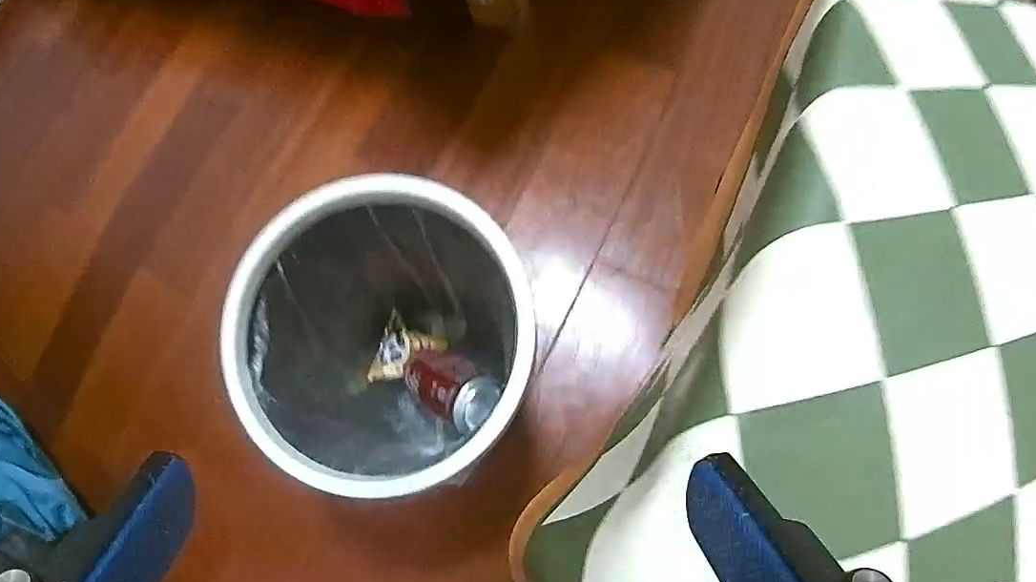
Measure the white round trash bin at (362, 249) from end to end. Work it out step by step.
Physical size: about 24.1 cm
Opposite edges: (377, 175), (377, 497)
Size in pixels = 497 - 175 = 322 px
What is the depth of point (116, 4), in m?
1.05
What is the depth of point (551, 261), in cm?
68.5
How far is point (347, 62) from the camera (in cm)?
83.8
